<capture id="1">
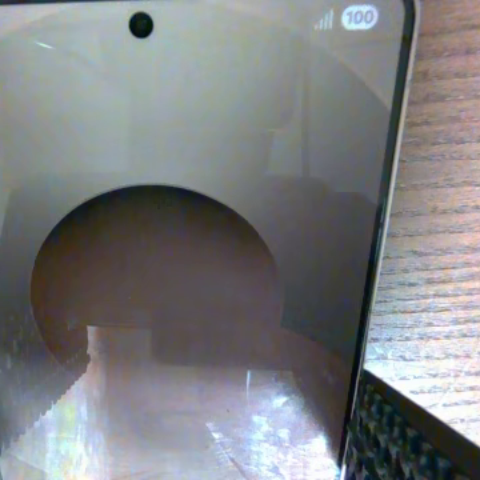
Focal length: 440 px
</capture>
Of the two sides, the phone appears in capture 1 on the left.
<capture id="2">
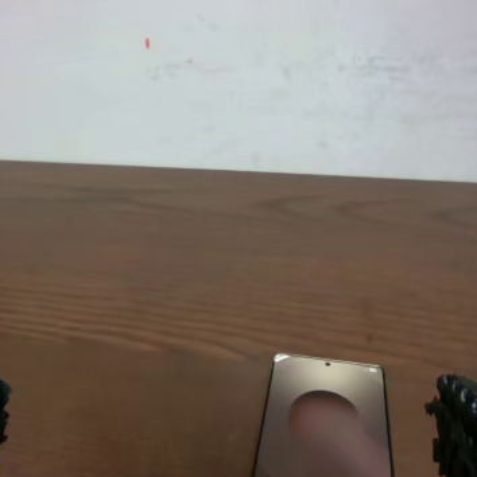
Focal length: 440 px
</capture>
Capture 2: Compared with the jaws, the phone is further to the right in the image.
